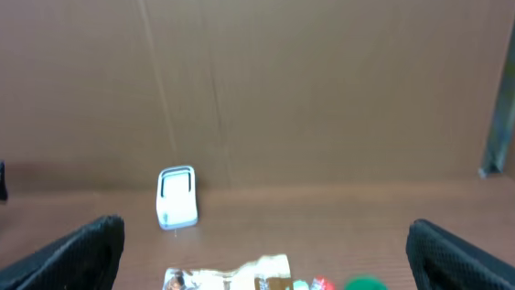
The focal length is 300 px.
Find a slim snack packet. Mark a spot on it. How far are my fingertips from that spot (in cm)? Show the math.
Where the fingertips would meet: pixel (265, 233), depth ~ 9.5 cm
Slim snack packet: pixel (263, 274), depth ~ 51.4 cm
Ahead = object depth - fingertip depth = 51.4 - 9.5 = 41.9 cm
Right of the fingertips ~ -0.4 cm
Down from the fingertips ~ 22.8 cm
Total distance = sqrt(ahead**2 + right**2 + down**2) = sqrt(41.9**2 + (-0.4)**2 + 22.8**2) = 47.7 cm
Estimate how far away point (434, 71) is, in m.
0.672
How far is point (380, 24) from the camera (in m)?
0.642
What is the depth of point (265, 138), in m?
0.774
